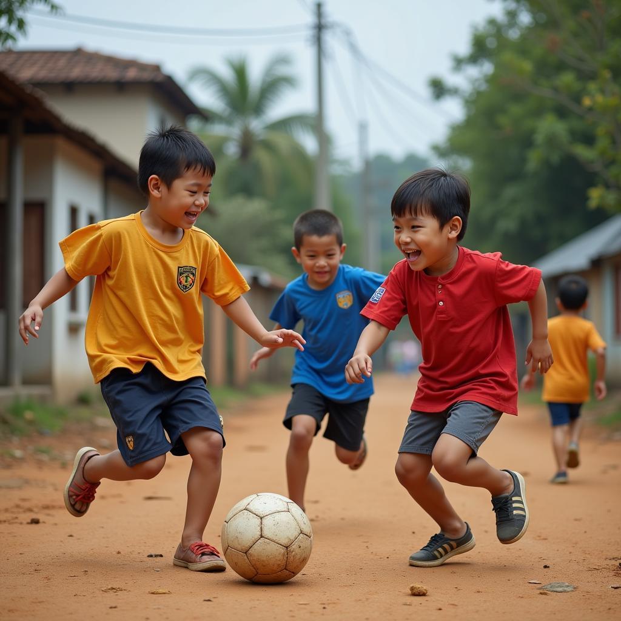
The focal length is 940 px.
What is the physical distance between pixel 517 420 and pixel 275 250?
2132 centimetres

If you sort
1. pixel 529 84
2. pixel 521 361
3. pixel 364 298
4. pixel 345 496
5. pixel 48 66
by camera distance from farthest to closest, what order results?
pixel 521 361 → pixel 48 66 → pixel 529 84 → pixel 345 496 → pixel 364 298

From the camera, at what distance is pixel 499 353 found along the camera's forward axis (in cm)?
467

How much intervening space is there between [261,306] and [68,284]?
22.5m

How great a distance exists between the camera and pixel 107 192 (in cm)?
1716

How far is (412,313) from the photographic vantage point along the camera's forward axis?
4.74m

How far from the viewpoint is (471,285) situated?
4605 mm

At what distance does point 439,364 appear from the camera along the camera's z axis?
4.68 metres

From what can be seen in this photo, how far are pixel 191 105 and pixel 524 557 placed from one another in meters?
20.5

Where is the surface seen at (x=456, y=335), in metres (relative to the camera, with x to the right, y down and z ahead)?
(0.71, 0.12, 4.60)

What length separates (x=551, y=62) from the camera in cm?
2255

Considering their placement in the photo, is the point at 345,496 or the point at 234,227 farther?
the point at 234,227

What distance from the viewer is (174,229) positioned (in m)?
4.75

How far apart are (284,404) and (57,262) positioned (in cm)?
720

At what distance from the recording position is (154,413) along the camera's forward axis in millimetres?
4500

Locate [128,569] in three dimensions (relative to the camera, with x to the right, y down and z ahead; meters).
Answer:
(-0.85, 1.21, 4.40)

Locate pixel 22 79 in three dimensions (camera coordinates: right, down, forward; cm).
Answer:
(-644, -516, 2108)

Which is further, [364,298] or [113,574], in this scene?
[364,298]

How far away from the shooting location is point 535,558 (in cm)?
482

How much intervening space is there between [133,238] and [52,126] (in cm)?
940

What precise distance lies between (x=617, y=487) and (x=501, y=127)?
63.8ft

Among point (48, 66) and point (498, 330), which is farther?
point (48, 66)

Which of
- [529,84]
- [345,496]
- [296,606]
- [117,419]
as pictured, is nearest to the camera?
[296,606]
